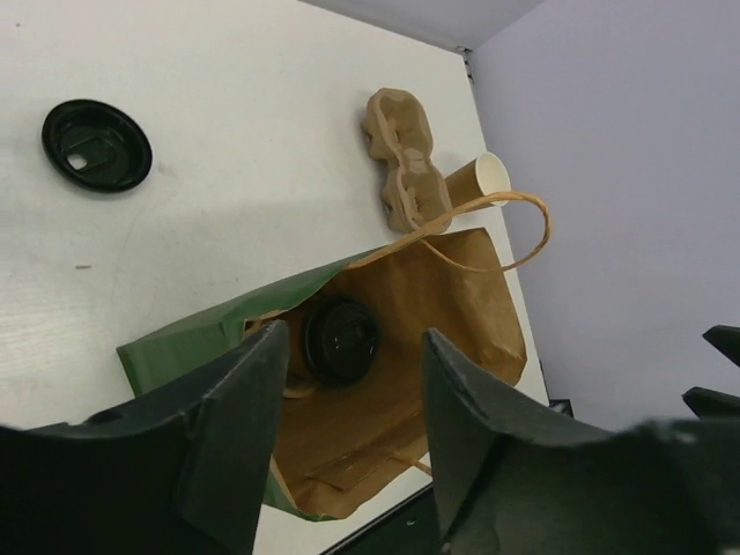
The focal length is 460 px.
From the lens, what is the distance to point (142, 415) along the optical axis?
0.074 m

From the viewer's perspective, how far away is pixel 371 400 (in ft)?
1.282

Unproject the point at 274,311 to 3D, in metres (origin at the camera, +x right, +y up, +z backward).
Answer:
(-0.045, -0.014, -0.222)

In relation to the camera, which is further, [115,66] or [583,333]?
[583,333]

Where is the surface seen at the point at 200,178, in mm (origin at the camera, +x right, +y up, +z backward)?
(-182, 113, -494)

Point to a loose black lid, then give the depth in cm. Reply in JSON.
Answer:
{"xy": [98, 143], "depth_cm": 42.8}

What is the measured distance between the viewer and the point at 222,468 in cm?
8.5

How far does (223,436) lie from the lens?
86mm

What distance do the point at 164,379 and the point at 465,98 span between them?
30.39 inches

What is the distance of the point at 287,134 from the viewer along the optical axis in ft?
1.907

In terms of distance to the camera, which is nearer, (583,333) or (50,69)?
(50,69)

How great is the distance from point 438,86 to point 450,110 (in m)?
0.048

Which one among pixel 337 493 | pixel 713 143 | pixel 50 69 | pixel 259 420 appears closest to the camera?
pixel 259 420

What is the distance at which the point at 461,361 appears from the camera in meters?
0.109

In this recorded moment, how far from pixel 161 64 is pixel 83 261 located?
23.5 cm

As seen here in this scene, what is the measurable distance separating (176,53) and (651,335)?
0.818 metres

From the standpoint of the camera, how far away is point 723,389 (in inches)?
27.47

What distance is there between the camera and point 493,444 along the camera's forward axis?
62 millimetres
